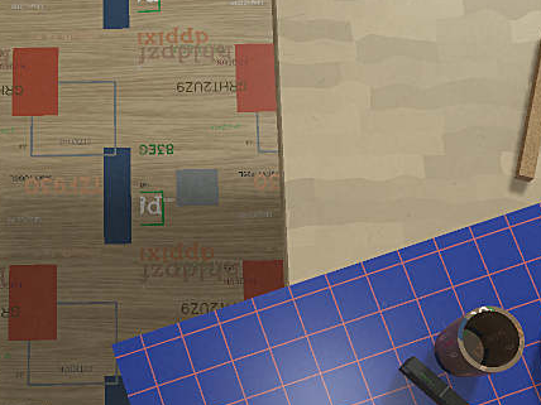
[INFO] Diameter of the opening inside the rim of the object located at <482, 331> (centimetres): 5.1
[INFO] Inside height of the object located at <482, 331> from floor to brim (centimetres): 9.3
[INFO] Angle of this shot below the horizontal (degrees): 74
